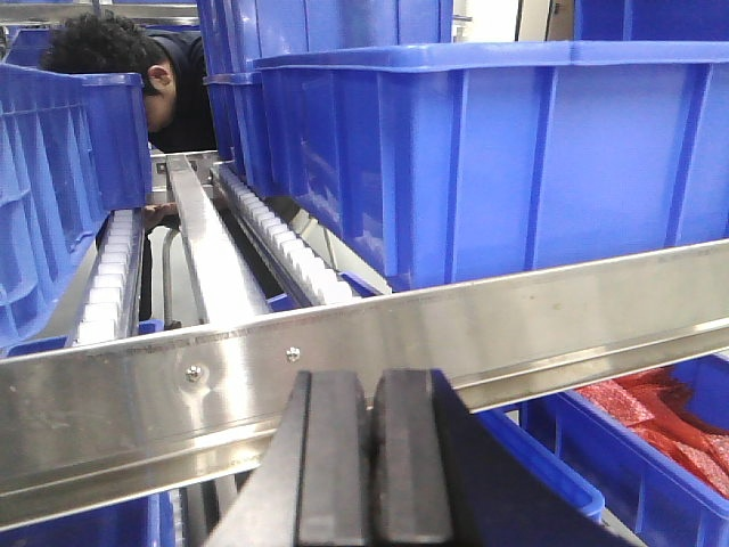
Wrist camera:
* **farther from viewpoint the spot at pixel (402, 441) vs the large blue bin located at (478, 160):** the large blue bin located at (478, 160)
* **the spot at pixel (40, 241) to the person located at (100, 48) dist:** 79.1 cm
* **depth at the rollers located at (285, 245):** 54.7 cm
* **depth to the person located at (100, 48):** 104.4 cm
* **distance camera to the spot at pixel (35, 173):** 41.1 cm
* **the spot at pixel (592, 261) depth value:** 39.3 cm
